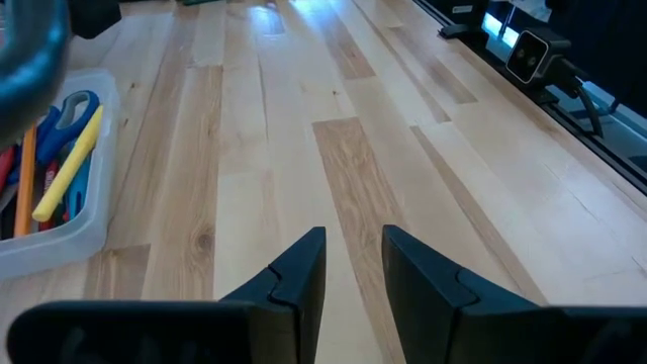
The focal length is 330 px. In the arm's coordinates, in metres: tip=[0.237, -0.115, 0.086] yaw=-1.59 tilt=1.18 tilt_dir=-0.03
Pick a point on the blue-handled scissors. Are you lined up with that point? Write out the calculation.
Blue-handled scissors: at (59, 129)
Spot straight below the gripper: (342, 352)
Gap right in the image ≈ -0.234 m
Gap up in the image ≈ 0.167 m
Image right, in the arm's axes = (cos(yaw), sin(yaw)) = (cos(-1.59), sin(-1.59)) = (-0.019, -1.000)
Image up, in the arm's axes = (-sin(yaw), cos(yaw)) = (1.000, -0.019)
Move = gap right · image right + gap up · image up = -0.234 · (-0.019, -1.000) + 0.167 · (1.000, -0.019) = (0.171, 0.231) m
New position = tip + move = (0.237, -0.115) + (0.171, 0.231) = (0.408, 0.116) m
Length of the move = √(0.171² + 0.231²) = 0.287 m
Lined up (within 0.02 m)? 0.287 ≥ 0.02, so no
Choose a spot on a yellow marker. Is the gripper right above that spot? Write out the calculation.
Yellow marker: at (86, 141)
Spot straight below the gripper: (342, 352)
Gap right in the image ≈ -0.200 m
Gap up in the image ≈ 0.148 m
Image right, in the arm's axes = (cos(yaw), sin(yaw)) = (cos(-1.59), sin(-1.59)) = (-0.019, -1.000)
Image up, in the arm's axes = (-sin(yaw), cos(yaw)) = (1.000, -0.019)
Move = gap right · image right + gap up · image up = -0.200 · (-0.019, -1.000) + 0.148 · (1.000, -0.019) = (0.152, 0.197) m
New position = tip + move = (0.237, -0.115) + (0.152, 0.197) = (0.389, 0.082) m
Length of the move = √(0.152² + 0.197²) = 0.249 m
Lined up (within 0.02 m)? 0.249 ≥ 0.02, so no
